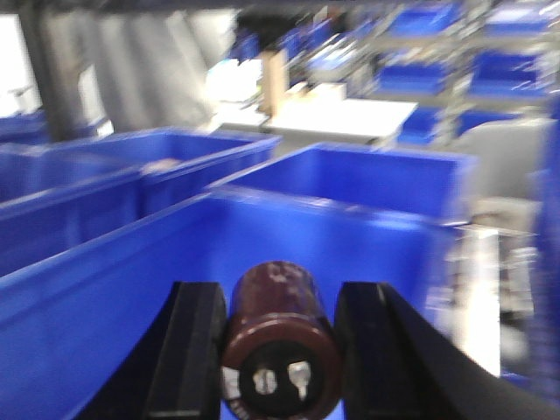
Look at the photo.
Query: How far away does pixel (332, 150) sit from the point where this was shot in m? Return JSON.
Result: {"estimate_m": 0.934}
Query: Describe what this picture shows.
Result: A shiny dark reddish-brown object with a rounded end sits between two black gripper fingers, in front of several blue bins and a blurry background of shelves.
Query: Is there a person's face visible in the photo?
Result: No, there isn't.
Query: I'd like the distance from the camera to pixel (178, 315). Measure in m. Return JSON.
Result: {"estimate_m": 0.102}
